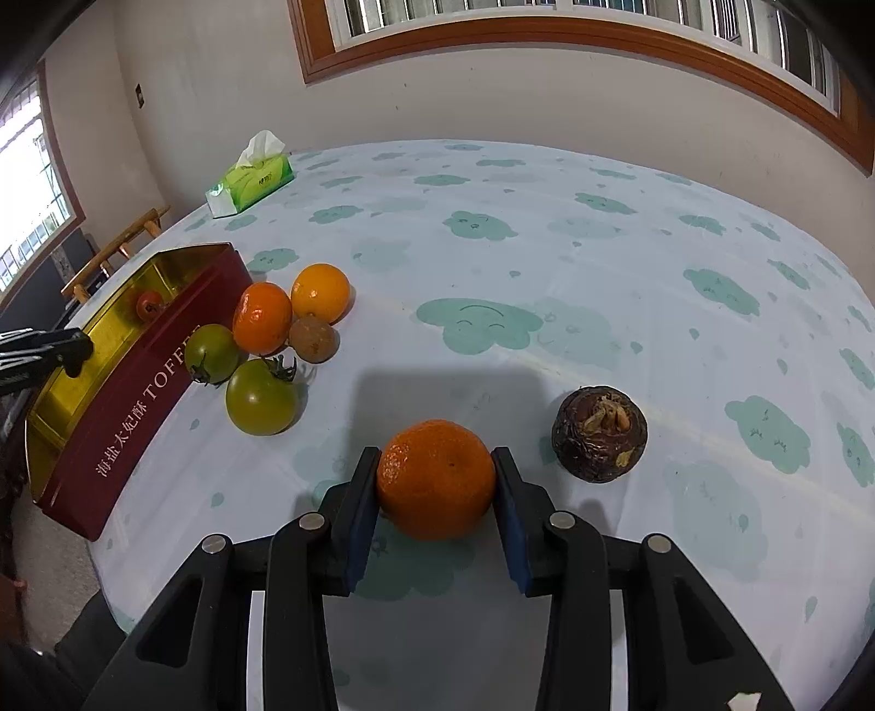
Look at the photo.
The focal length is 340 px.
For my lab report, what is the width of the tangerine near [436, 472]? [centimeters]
Around 3.6 cm across.

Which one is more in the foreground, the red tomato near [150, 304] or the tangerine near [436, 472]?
The tangerine is in front.

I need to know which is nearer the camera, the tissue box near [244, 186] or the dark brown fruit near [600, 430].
The dark brown fruit, I think.

